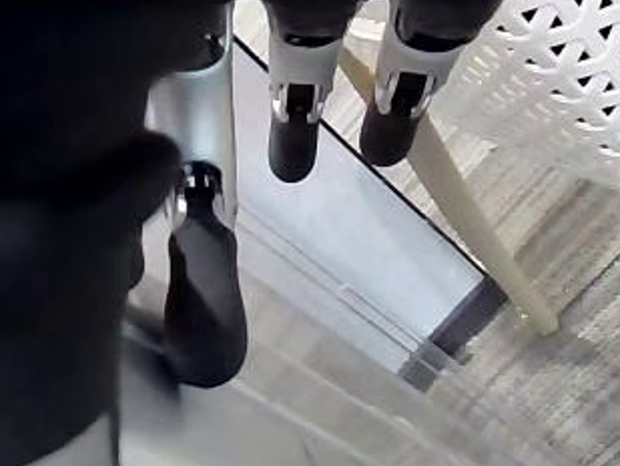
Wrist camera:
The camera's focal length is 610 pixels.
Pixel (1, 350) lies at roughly 5.5 centimeters from the camera.
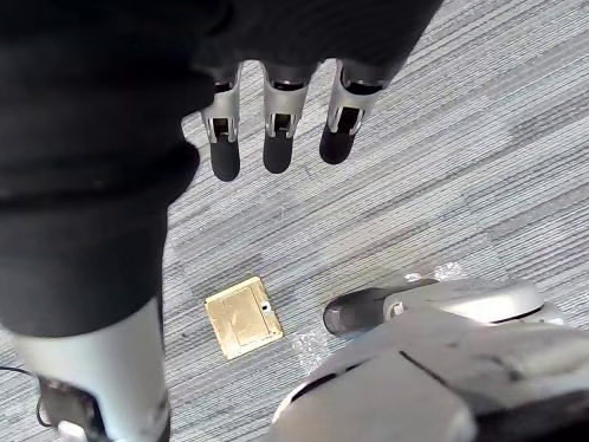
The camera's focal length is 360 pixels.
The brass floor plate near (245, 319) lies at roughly 62.9 centimeters from the camera.
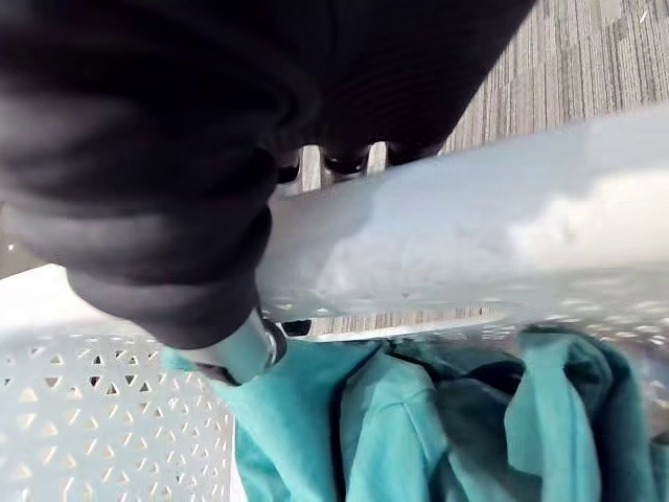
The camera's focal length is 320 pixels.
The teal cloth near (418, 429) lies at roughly 13.6 centimeters from the camera.
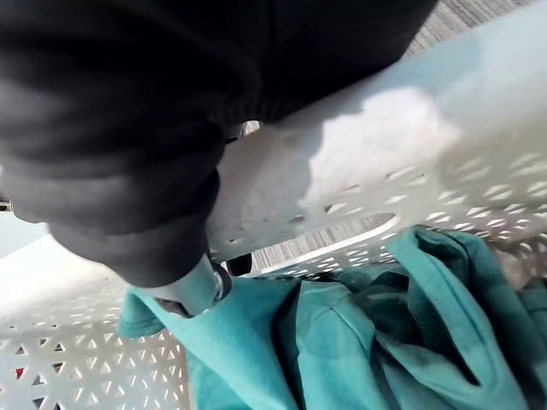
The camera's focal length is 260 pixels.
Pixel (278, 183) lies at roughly 7.7 centimeters from the camera.
